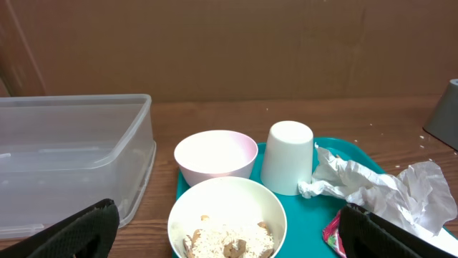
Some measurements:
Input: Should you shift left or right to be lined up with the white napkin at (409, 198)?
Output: right
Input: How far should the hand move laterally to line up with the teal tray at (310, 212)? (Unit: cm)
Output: right: 10.4
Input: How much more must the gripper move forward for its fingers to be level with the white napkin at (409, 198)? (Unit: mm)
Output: 100
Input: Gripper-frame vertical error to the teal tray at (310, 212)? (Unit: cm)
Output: down: 15.3
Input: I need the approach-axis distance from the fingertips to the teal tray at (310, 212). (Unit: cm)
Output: 14.9
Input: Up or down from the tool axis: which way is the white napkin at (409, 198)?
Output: down
